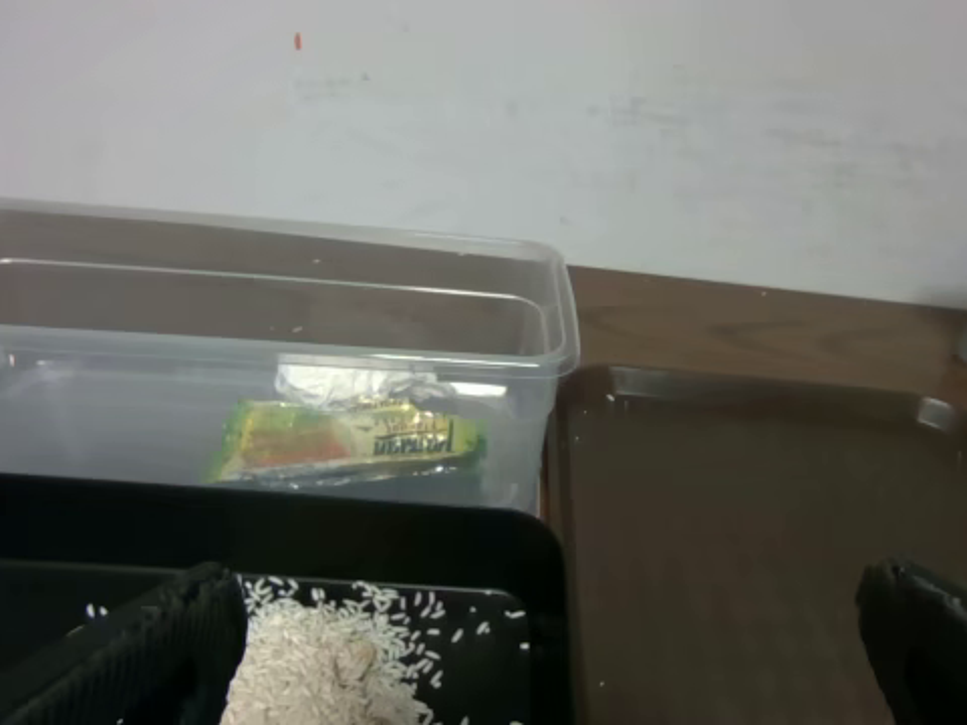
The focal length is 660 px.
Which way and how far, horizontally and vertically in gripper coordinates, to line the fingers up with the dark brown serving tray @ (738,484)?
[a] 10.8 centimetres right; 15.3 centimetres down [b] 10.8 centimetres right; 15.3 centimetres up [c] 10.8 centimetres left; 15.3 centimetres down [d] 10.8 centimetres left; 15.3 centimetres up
a
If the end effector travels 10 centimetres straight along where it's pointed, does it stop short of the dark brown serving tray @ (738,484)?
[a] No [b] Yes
b
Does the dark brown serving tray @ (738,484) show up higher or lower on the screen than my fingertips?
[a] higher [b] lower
a
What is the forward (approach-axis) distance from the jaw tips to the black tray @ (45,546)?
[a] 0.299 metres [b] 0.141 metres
b
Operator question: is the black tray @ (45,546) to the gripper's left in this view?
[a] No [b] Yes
b
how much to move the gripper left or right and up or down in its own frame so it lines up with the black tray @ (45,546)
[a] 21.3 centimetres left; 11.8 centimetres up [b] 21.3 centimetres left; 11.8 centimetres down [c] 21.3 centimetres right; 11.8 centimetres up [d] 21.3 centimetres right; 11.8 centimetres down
b
